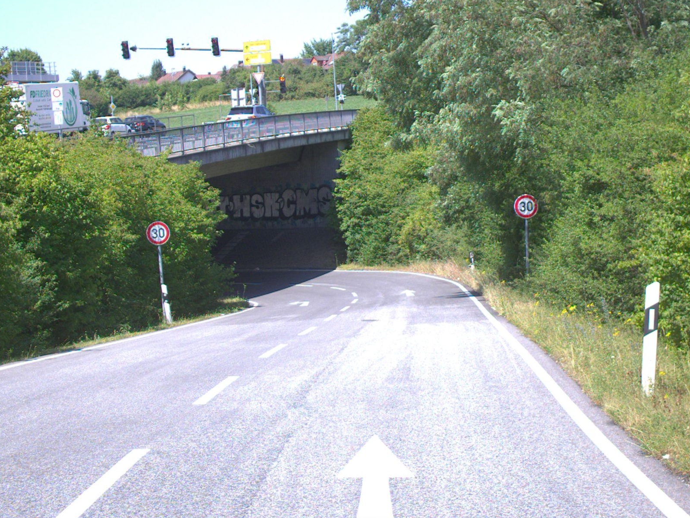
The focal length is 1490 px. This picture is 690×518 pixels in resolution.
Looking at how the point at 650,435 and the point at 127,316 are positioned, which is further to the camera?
the point at 127,316

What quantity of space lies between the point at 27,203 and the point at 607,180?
10.4 m

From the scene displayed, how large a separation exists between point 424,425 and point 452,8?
2212 centimetres

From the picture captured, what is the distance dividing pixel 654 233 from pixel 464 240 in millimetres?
41667

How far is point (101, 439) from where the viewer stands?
11.7m

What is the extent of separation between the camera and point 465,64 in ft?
106

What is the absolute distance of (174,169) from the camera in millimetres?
44887

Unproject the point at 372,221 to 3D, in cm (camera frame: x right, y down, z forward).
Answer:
(132, -175, 7047)

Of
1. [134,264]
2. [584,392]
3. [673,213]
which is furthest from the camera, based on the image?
[134,264]

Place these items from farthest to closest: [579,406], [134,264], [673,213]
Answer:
[134,264] > [673,213] > [579,406]

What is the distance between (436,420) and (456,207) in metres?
52.3

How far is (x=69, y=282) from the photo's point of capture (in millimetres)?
30470

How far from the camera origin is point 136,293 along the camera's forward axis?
123 feet

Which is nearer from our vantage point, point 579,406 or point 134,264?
point 579,406

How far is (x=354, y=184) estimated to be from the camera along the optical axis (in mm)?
72455

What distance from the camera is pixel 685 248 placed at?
18.0 m

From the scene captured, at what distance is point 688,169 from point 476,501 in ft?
42.0

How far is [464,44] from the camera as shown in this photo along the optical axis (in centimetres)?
2963

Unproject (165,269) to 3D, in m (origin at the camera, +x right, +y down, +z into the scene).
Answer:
(-4.71, 0.28, 39.10)

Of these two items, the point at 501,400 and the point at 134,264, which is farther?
the point at 134,264

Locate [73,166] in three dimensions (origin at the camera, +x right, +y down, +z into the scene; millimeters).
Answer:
(-6010, -2025, 32869)

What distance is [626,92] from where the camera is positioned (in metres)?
24.1

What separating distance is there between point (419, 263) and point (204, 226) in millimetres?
22632
